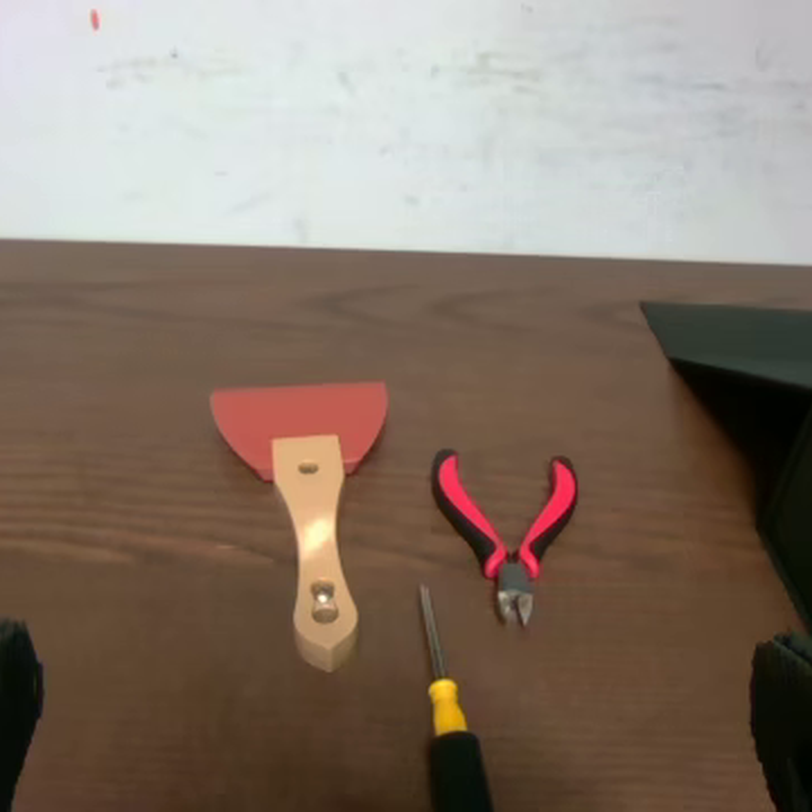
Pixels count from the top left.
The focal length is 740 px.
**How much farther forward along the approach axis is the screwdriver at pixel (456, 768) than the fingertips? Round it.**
about 4 inches

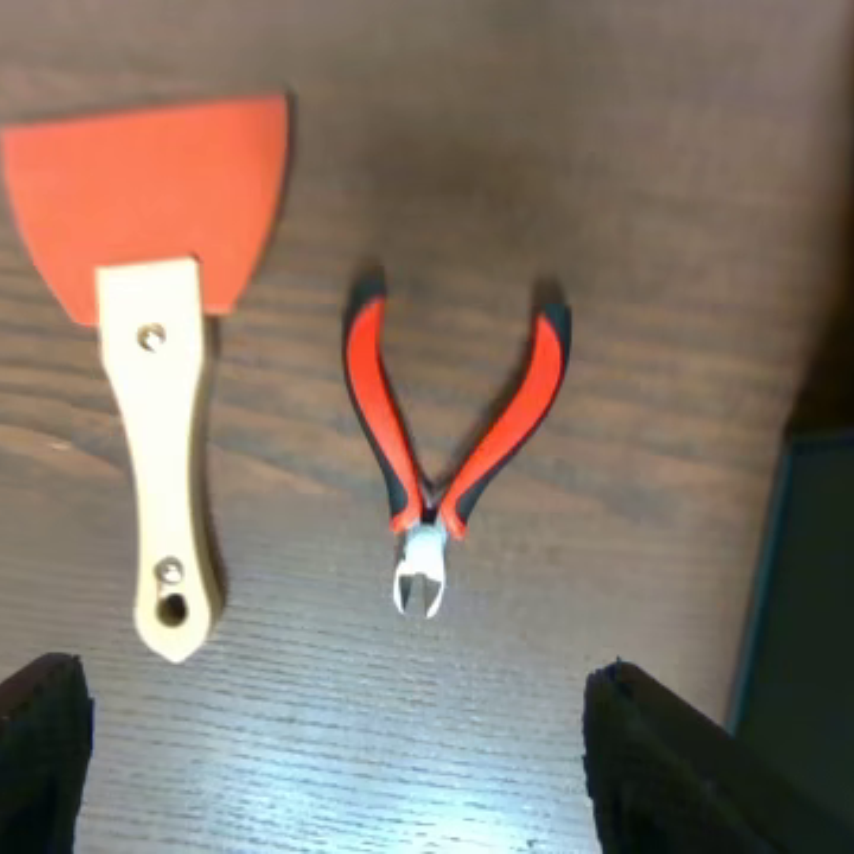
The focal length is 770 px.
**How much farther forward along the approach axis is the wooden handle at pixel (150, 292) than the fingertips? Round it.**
about 7 inches

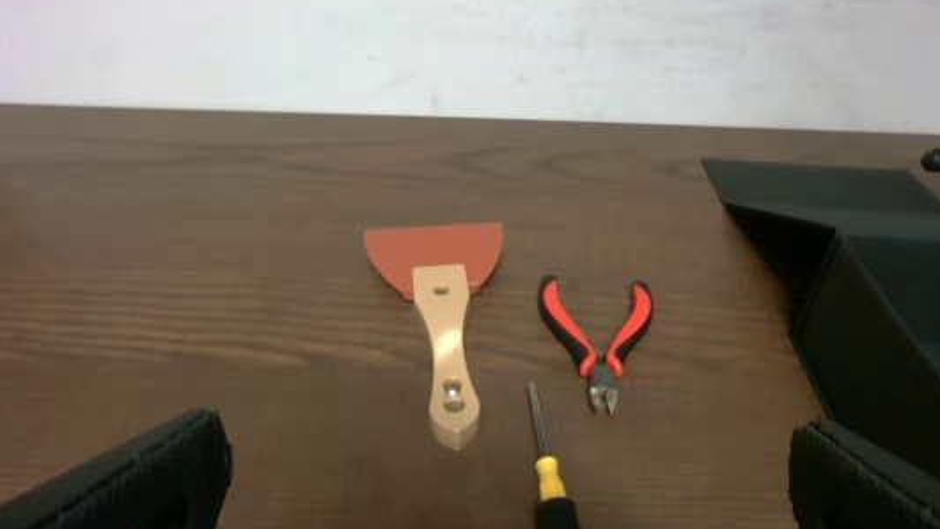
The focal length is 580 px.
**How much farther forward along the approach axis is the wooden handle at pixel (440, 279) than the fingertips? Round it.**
about 10 inches

